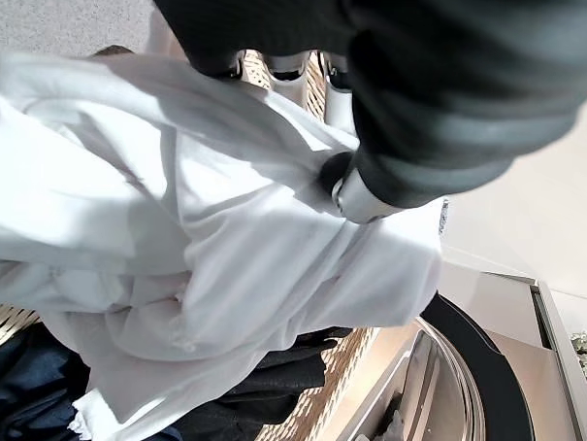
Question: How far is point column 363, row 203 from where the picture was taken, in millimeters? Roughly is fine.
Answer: 99 mm

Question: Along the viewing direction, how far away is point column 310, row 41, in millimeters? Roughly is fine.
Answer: 83 mm

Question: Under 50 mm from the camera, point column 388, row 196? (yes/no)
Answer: No

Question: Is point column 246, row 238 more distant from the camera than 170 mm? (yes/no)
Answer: No

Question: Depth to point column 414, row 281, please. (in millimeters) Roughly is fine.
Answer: 129 mm

